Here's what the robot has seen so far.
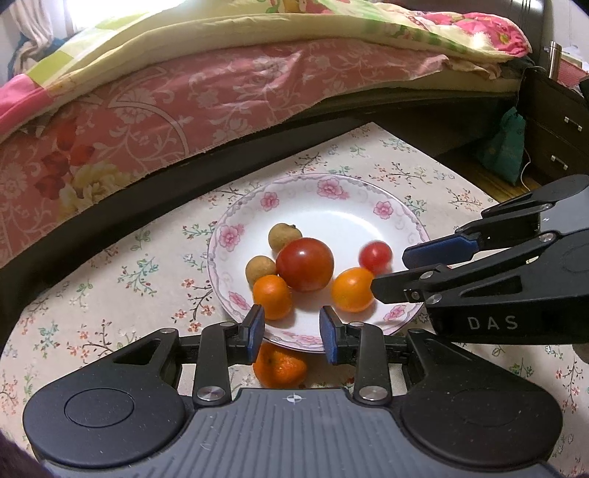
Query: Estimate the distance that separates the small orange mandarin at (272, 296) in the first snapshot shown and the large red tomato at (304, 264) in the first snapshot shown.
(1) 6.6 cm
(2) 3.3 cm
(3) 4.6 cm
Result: (2)
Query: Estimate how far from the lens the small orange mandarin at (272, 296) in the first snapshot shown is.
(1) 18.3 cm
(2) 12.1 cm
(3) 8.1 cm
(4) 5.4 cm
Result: (1)
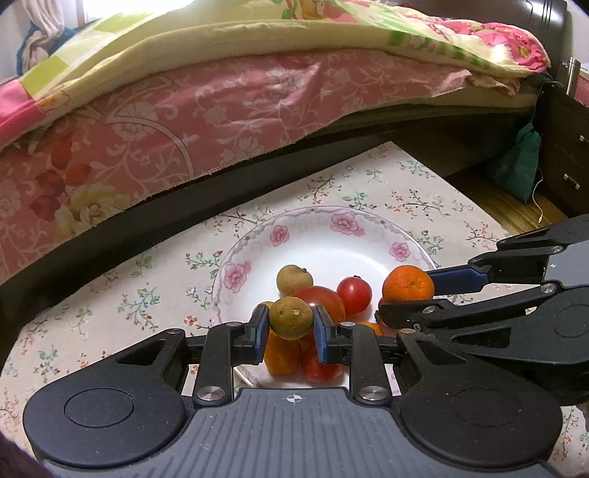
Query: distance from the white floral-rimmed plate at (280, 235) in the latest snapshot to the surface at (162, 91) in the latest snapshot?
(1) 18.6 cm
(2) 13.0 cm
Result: (1)
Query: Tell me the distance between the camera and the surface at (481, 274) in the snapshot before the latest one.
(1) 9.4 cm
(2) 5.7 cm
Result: (1)
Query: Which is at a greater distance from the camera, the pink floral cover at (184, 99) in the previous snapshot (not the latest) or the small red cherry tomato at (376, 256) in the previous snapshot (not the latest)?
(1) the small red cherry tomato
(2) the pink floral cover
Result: (2)
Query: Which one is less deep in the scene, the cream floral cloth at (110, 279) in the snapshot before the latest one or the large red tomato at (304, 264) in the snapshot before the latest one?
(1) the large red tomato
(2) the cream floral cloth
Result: (1)
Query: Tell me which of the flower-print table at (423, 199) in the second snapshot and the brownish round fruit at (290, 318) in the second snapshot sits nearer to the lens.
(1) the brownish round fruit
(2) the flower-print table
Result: (1)
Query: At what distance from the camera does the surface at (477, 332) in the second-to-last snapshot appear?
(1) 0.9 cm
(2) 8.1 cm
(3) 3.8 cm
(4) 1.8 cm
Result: (2)
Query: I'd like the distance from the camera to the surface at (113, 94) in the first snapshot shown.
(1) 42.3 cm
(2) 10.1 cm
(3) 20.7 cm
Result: (3)
